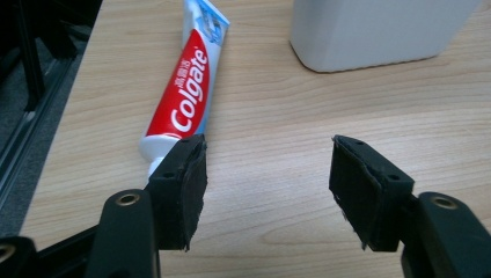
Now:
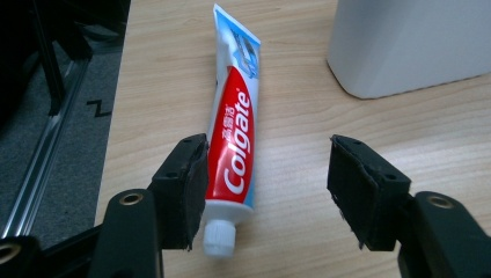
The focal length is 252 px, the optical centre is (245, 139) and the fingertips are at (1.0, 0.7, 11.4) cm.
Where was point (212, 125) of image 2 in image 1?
[168, 78]
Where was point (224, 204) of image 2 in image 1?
[168, 140]
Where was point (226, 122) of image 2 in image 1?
[180, 72]
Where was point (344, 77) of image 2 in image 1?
[303, 51]
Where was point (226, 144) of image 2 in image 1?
[177, 89]
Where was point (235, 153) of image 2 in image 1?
[185, 98]
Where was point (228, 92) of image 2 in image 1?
[186, 49]
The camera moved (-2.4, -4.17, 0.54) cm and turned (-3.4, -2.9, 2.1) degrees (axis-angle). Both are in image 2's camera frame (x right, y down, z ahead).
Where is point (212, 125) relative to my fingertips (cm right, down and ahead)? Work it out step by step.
Same point in image 1: (168, 78)
Lens distortion: small
With the camera's turn undone = (168, 78) rotated by (3.4, 2.9, -2.1) degrees = (178, 66)
Shift in y = 66 - 125 = -59 px
Pixels from centre = 66 - 139 = -73 px
Depth = (focal length * move down - pixels from centre * move ahead) / shift = (252 * (-4.17) - (-73) * 0.54) / (-59) = (-1050.84 - (-39.42)) / (-59) = -1011.42 / (-59) = 17.1 cm
Right of the camera = (x - centre x) * depth / focal length = (212 - 245) * 17.1 / 252 = -2.2 cm
Down from the camera = (y - centre y) * depth / focal length = (125 - 139) * 17.1 / 252 = -1.0 cm
Offset = (right, down, depth) - fingertips = (-2.2, -1.0, 17.1) - (1.0, 0.7, 11.4) = (-3.2, -1.7, 5.7) cm
Would closing now pinch that exact spot? no
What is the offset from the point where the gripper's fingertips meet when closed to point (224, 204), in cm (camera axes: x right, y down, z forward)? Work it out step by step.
Same point in image 1: (168, 140)
Lens distortion: small
With the camera's turn undone = (168, 140) rotated by (3.4, 2.9, -2.1) degrees = (181, 128)
Shift in y = 128 - 204 = -76 px
Pixels from centre = 128 - 139 = -11 px
Depth = (focal length * move down - pixels from centre * move ahead) / shift = (252 * (-4.17) - (-11) * 0.54) / (-76) = (-1050.84 - (-5.94)) / (-76) = -1044.9 / (-76) = 13.7 cm
Right of the camera = (x - centre x) * depth / focal length = (224 - 245) * 13.7 / 252 = -1.1 cm
Down from the camera = (y - centre y) * depth / focal length = (204 - 139) * 13.7 / 252 = 3.5 cm
Offset = (right, down, depth) - fingertips = (-1.1, 3.5, 13.7) - (1.0, 0.7, 11.4) = (-2.1, 2.8, 2.3) cm
Would closing now pinch that exact spot? no
